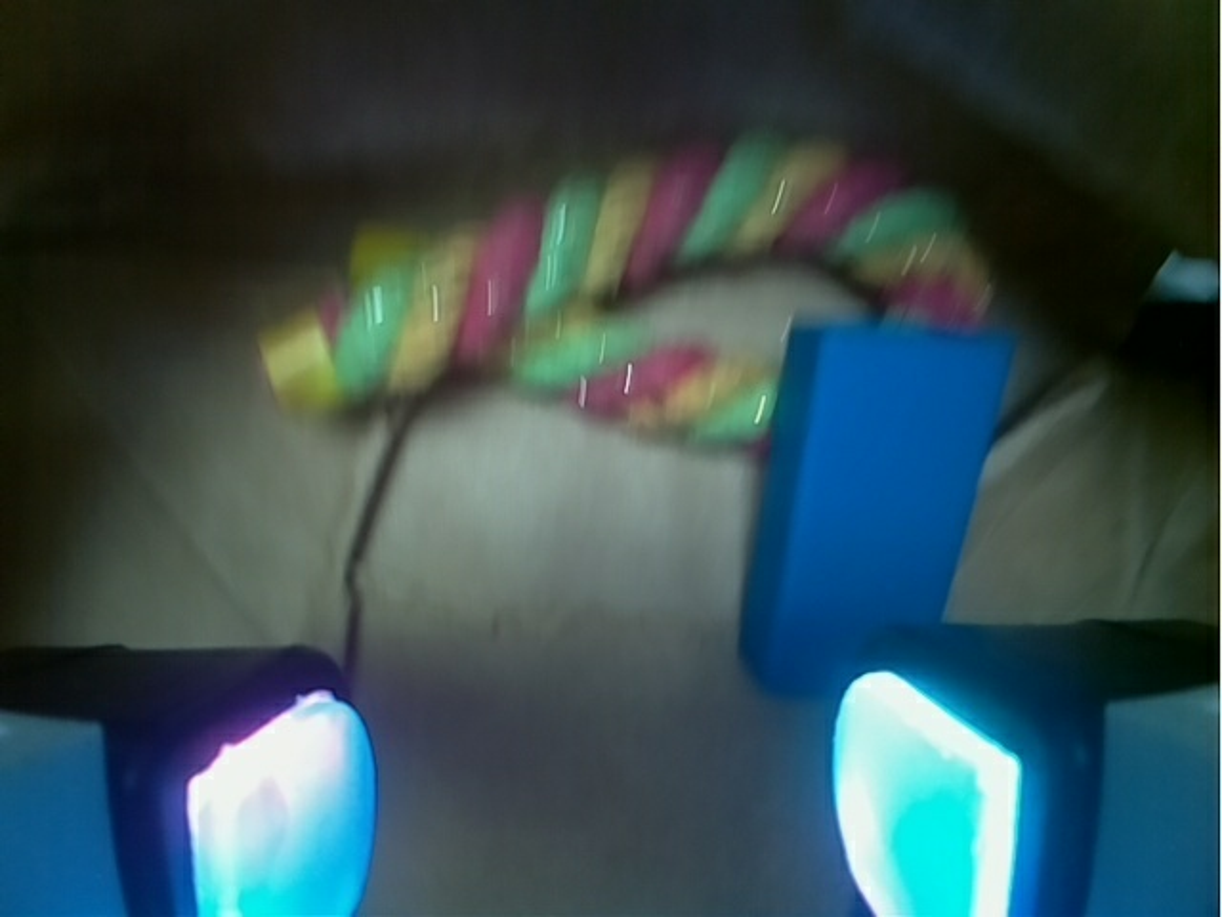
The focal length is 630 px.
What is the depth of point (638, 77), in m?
0.10
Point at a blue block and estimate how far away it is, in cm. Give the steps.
Location: (884, 419)
Endpoints: (764, 490), (965, 527)
Size in pixels = √((965 - 764)² + (527 - 490)²) = 204 px
Real size ≈ 3.0 cm
Depth = focal length · real size / size in pixels = 630 · 3.0 / 204 = 9.3 cm
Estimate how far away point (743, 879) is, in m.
0.12
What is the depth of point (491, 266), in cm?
9.0
